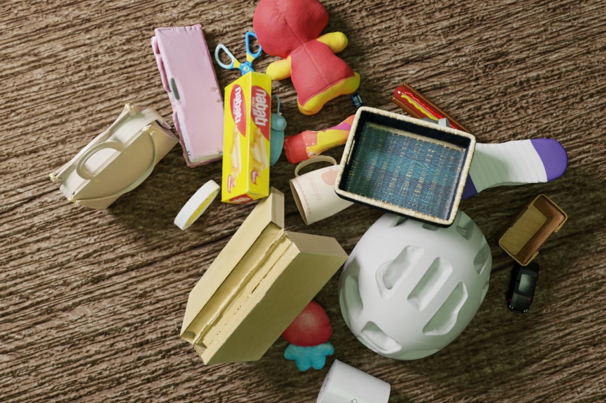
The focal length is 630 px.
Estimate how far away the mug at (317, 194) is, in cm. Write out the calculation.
Edge pixels: (308, 158), (329, 216)
Physical span ≈ 10.3 cm
Apparent span = sqrt((329 - 308)^2 + (216 - 158)^2) = 62 px
Distance = focal length * physical span / apparent span = 630 * 10.3 / 62 = 104.7 cm
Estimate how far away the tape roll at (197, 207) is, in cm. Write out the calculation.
Edge pixels: (216, 183), (177, 226)
Physical span ≈ 9.7 cm
Apparent span = sqrt((216 - 177)^2 + (226 - 183)^2) = 58 px
Distance = focal length * physical span / apparent span = 630 * 9.7 / 58 = 105.4 cm
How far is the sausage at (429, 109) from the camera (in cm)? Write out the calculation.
Edge pixels: (403, 82), (469, 132)
Physical span ≈ 14.2 cm
Apparent span = sqrt((469 - 403)^2 + (132 - 82)^2) = 83 px
Distance = focal length * physical span / apparent span = 630 * 14.2 / 83 = 107.8 cm
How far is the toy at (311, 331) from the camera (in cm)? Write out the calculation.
Edge pixels: (311, 301), (311, 368)
Physical span ≈ 11.2 cm
Apparent span = 368 - 301 = 67 px
Distance = focal length * physical span / apparent span = 630 * 11.2 / 67 = 105.3 cm
